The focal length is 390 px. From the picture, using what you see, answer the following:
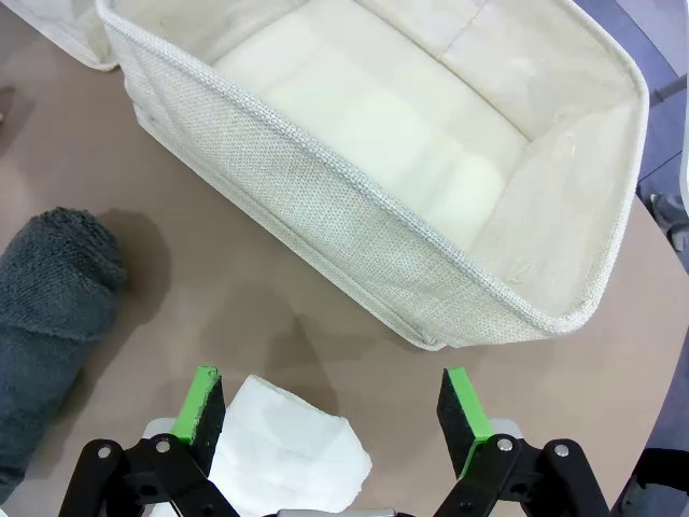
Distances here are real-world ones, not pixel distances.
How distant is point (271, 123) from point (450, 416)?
0.117 m

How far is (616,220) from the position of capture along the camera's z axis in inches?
6.08

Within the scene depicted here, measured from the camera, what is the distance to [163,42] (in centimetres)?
12.2

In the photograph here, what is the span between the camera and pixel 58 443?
7.77 inches

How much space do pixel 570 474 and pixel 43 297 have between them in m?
0.218

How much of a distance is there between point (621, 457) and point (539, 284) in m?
0.278

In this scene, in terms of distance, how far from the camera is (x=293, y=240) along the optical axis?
0.239 m

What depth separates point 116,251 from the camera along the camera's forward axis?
0.618 ft

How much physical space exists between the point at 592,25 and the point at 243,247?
0.285 meters

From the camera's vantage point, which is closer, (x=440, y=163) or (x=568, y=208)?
(x=568, y=208)

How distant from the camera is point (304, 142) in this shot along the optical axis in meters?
0.127

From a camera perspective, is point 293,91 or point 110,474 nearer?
point 110,474

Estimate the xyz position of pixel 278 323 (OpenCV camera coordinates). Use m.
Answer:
(-0.042, 0.036, 0.239)

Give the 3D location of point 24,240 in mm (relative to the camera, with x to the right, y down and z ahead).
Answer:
(-162, -13, 148)

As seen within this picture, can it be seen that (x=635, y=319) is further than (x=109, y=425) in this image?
Yes

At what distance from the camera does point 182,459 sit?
8.4cm

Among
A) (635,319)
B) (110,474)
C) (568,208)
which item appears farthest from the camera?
(635,319)

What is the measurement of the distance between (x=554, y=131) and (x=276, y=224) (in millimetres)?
228

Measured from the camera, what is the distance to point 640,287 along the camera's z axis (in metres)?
0.308

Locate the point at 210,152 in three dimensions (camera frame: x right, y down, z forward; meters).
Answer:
(-0.068, -0.057, 0.182)

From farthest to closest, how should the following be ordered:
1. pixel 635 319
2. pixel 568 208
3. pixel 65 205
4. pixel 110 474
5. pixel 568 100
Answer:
1. pixel 635 319
2. pixel 568 100
3. pixel 65 205
4. pixel 568 208
5. pixel 110 474

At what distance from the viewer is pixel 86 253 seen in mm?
167
